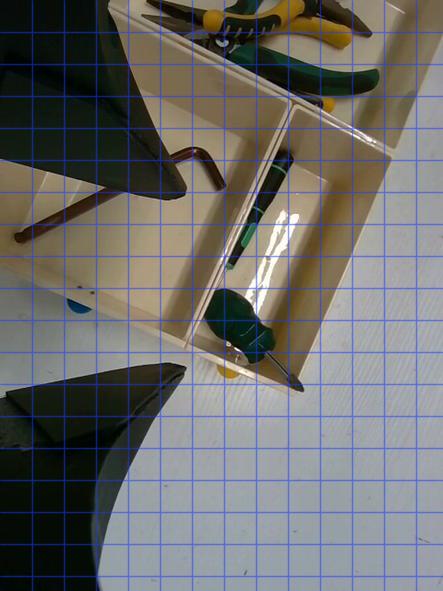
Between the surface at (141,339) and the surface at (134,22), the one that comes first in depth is the surface at (134,22).
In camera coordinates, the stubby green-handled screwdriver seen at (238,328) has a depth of 24.3 centimeters.
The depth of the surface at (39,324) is 27.6 centimeters.
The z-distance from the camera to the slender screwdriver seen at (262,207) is 27.8 centimeters.
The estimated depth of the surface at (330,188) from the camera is 29.6 centimeters.
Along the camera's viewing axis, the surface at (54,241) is 27.3 centimeters out.
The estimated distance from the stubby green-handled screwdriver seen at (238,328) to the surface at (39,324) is 15.4 centimeters.
